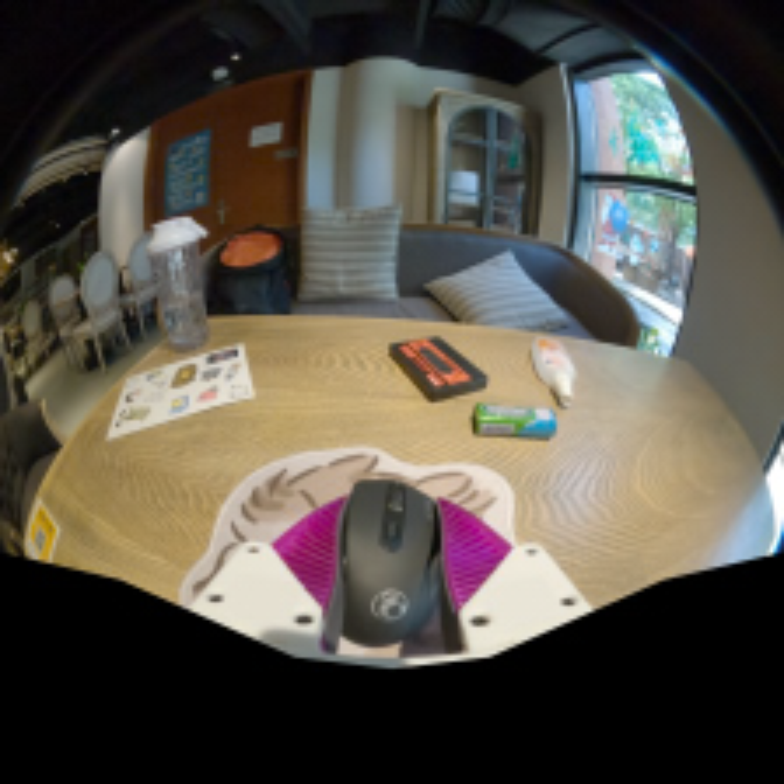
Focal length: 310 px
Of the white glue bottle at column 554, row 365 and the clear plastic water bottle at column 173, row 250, the clear plastic water bottle is taller.
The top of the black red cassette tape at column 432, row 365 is 0.6 in above the tabletop.
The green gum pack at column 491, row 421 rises 0.9 in from the tabletop.
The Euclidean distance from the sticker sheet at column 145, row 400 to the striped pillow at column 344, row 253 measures 41.0 in.
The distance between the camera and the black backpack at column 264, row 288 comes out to 41.7 in.
